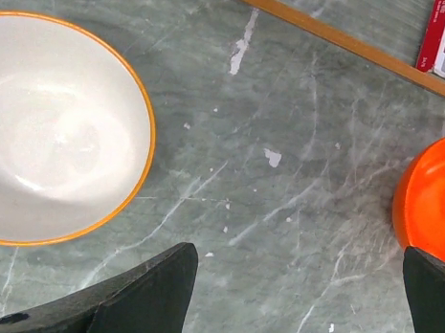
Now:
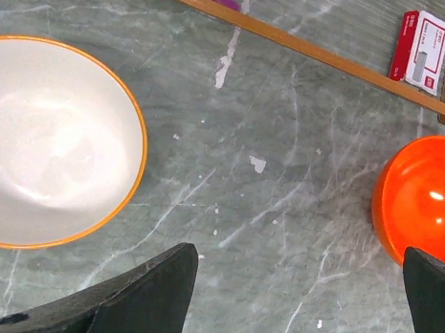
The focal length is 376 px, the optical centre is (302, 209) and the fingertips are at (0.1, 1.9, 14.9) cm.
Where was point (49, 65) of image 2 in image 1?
[52, 45]
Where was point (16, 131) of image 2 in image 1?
[17, 116]
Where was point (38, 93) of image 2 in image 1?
[41, 75]
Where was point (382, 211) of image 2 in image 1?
[404, 213]
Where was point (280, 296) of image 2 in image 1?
[292, 298]
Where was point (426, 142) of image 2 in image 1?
out of view
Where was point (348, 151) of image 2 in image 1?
[369, 146]
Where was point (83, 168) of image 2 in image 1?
[87, 158]
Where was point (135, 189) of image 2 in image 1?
[142, 181]
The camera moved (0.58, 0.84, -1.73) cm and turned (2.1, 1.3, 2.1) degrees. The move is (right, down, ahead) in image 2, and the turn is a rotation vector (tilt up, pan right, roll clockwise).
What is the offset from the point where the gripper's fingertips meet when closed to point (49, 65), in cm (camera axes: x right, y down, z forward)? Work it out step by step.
In image 1: (52, 45)
Lens distortion: small
With the camera's turn undone = (52, 45) rotated by (-2.1, -1.3, -2.1) degrees = (38, 68)
Shift in x = 38 - 49 = -11 px
Pixels from centre = 38 - 302 = -264 px
Depth = (focal length · move right - pixels from centre · move ahead) / shift = (376 · 0.58 - (-264) · (-1.73)) / (-11) = (218.08 - 456.72) / (-11) = -238.64 / (-11) = 21.7 cm
Right of the camera ≈ -14.8 cm
Down from the camera ≈ -8.4 cm
From the fingertips = (right, down, depth) - fingertips = (-14.8, -8.4, 21.7) - (0.1, 1.9, 14.9) = (-14.9, -10.3, 6.8) cm
Between the fingers? no
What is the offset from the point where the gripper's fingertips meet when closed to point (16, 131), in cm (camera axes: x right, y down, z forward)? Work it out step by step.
In image 1: (17, 116)
Lens distortion: small
With the camera's turn undone = (17, 116) rotated by (-2.1, -1.3, -2.1) degrees = (3, 140)
Shift in x = 3 - 16 = -13 px
Pixels from centre = 3 - 302 = -299 px
Depth = (focal length · move right - pixels from centre · move ahead) / shift = (376 · 0.58 - (-299) · (-1.73)) / (-13) = (218.08 - 517.27) / (-13) = -299.19 / (-13) = 23.0 cm
Right of the camera ≈ -17.7 cm
Down from the camera ≈ -4.8 cm
From the fingertips = (right, down, depth) - fingertips = (-17.7, -4.8, 23.0) - (0.1, 1.9, 14.9) = (-17.8, -6.7, 8.1) cm
Between the fingers? no
